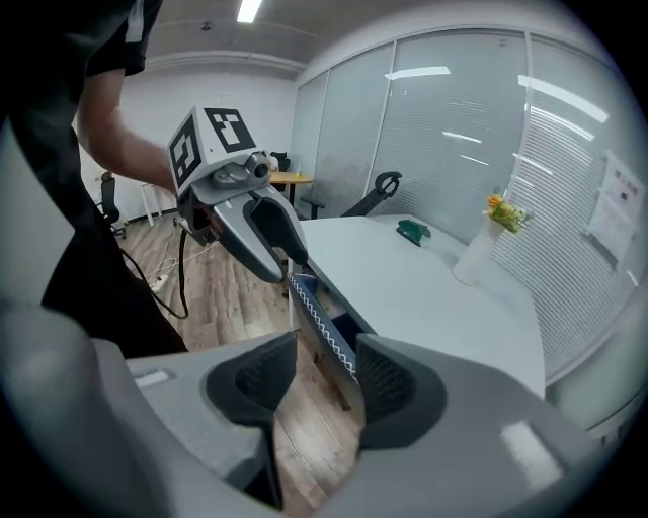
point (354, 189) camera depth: 1.57 metres
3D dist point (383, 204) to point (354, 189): 0.42 metres
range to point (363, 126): 1.22 metres
